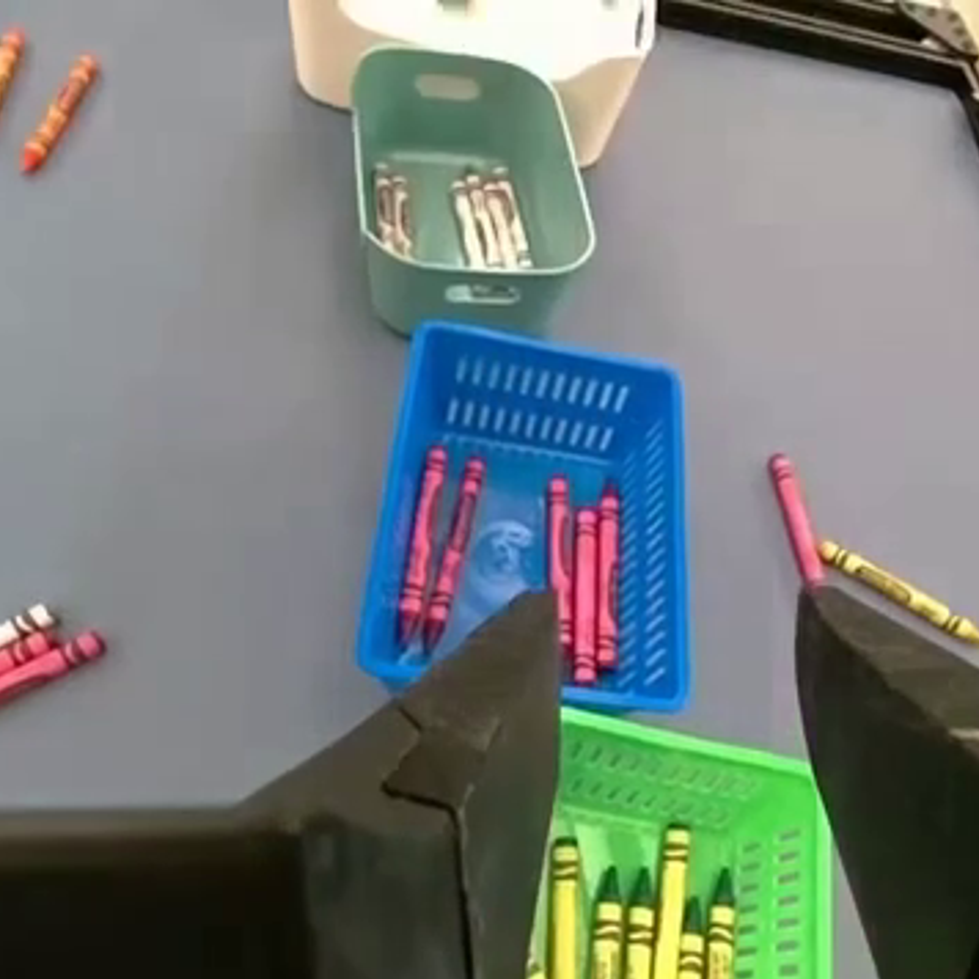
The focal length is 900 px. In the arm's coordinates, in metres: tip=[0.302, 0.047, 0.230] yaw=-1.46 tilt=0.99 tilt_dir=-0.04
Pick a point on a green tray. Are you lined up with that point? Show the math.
Green tray: pixel (664, 853)
Where the gripper would land if it went straight down: (463, 941)
Error right in the image ≈ 0.068 m
Error up in the image ≈ 0.031 m
Image right, in the arm's axes = (cos(yaw), sin(yaw)) = (cos(-1.46), sin(-1.46)) = (0.111, -0.994)
Image up, in the arm's axes = (-sin(yaw), cos(yaw)) = (0.994, 0.111)
Move = error right · image right + error up · image up = 0.068 · (0.111, -0.994) + 0.031 · (0.994, 0.111) = (0.038, -0.064) m
Goal = tip + move = (0.302, 0.047) + (0.038, -0.064) = (0.340, -0.017) m
Length of the move = √(0.038² + (-0.064)²) = 0.074 m
Lined up (within 0.02 m)? 0.074 ≥ 0.02, so no
